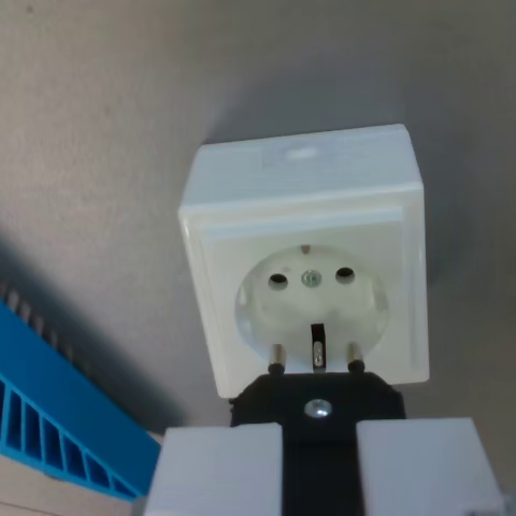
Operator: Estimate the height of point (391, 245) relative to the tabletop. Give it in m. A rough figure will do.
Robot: approx. 0.05 m
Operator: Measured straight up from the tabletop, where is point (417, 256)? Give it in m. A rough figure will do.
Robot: approx. 0.05 m
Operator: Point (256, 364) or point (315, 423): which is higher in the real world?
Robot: point (315, 423)
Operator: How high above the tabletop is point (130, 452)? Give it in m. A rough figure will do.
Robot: approx. 0.02 m
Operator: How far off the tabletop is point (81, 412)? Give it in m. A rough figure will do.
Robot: approx. 0.02 m
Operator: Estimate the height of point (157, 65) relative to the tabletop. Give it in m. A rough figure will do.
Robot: approx. 0.00 m
